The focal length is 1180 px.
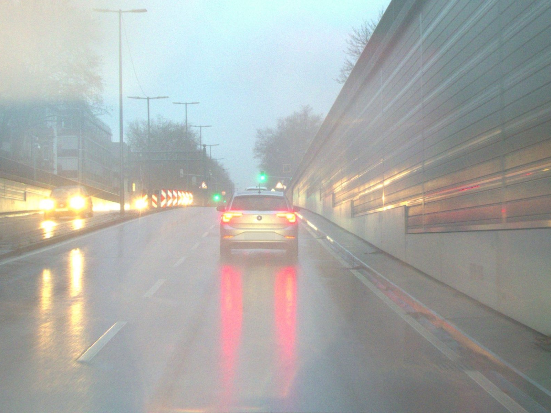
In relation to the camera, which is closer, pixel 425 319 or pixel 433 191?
pixel 425 319

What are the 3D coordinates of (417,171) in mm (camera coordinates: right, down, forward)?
(2461, -596, 20531)

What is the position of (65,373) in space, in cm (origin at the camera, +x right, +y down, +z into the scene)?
(-176, 140, 991)

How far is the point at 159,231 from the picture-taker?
64670mm

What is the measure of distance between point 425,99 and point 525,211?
25.1 feet

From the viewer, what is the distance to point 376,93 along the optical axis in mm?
28132

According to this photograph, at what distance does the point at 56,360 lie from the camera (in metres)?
10.7

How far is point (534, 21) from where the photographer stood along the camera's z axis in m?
11.7

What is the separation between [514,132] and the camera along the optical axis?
12.5 metres

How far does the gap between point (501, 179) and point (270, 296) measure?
11.7 m

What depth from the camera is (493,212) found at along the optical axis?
44.6ft

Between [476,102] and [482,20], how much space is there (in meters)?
1.04

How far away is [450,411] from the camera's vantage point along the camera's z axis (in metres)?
8.45

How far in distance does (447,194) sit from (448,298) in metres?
2.43

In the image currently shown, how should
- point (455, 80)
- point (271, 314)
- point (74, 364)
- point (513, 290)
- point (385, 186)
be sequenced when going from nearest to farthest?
1. point (74, 364)
2. point (513, 290)
3. point (455, 80)
4. point (271, 314)
5. point (385, 186)

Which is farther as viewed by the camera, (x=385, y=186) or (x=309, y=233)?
(x=385, y=186)

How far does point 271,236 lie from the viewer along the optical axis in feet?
79.7

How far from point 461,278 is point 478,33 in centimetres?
322

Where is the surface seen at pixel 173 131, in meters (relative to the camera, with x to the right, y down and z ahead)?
(-5.74, -4.21, 66.49)

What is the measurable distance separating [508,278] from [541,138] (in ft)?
6.24

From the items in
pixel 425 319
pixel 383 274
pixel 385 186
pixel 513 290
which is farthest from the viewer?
pixel 385 186

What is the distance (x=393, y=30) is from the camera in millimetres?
26607
